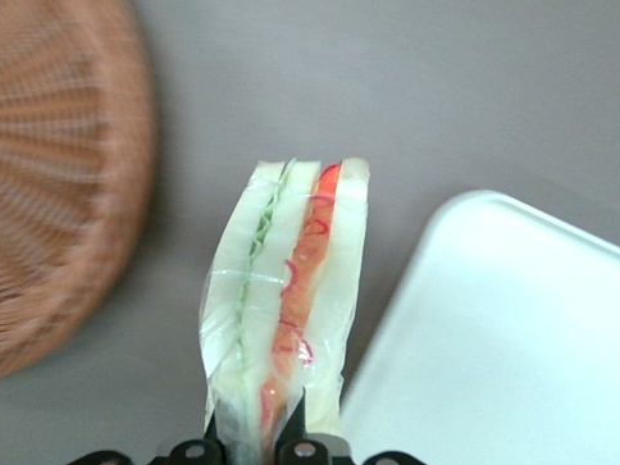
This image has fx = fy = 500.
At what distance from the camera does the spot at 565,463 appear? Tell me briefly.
The spot at 565,463 sits about 323 millimeters away.
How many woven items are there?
There is one woven item, at the left edge.
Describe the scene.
A black gripper holds a sandwich in clear wrapping above a grey surface. A round brown woven item is on the left, and a white tray-like object with rounded corners is on the right.
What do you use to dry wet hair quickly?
A hair dryer
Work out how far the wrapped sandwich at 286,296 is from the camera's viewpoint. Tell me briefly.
Looks like 142 millimeters.
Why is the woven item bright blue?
It isn't blue; the woven item is brown.
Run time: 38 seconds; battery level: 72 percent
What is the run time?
The run time is 38 seconds.
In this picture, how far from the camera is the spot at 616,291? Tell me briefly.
Roughly 305 millimeters from the viewpoint.
